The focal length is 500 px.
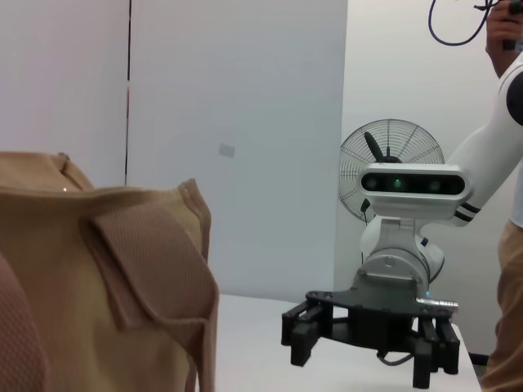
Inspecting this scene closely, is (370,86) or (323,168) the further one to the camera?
(370,86)

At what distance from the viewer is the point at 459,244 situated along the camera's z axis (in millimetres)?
2372

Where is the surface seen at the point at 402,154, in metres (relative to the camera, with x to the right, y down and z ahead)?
(0.700, -0.208, 2.391)

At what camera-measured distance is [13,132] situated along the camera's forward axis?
2.158 ft

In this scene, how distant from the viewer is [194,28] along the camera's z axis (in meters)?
0.88

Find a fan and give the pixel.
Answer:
(392, 159)

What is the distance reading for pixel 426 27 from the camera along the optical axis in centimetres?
229.7

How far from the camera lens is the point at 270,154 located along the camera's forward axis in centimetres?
88.8

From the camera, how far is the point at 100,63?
0.83 meters

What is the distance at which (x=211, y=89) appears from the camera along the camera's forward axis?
89.8 cm

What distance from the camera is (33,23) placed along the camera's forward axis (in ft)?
2.24

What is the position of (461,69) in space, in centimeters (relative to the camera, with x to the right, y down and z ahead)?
(94.1, -58.8, 229.6)

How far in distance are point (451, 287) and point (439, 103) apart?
2.855 ft

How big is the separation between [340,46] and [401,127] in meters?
1.64

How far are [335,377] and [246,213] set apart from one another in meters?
0.40

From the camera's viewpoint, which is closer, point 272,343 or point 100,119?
point 272,343

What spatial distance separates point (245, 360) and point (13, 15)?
53.0 cm

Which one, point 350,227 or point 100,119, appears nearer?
point 100,119
